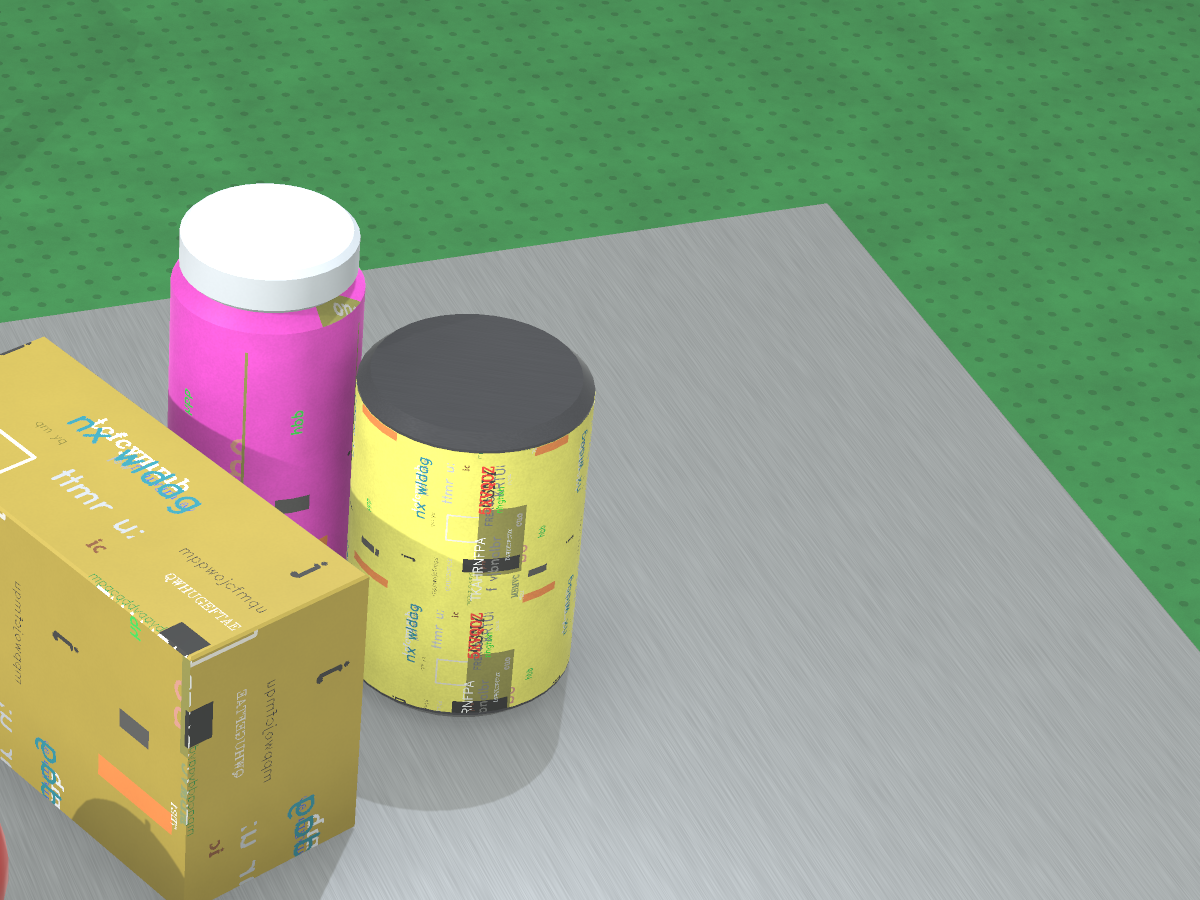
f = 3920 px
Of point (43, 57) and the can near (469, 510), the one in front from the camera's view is the can near (469, 510).
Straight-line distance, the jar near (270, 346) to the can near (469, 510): 3.1 inches.
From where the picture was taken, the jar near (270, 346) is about 47.1 inches away.
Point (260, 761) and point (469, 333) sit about 6.4 inches from each other.
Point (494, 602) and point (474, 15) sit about 87.0 inches from each other.
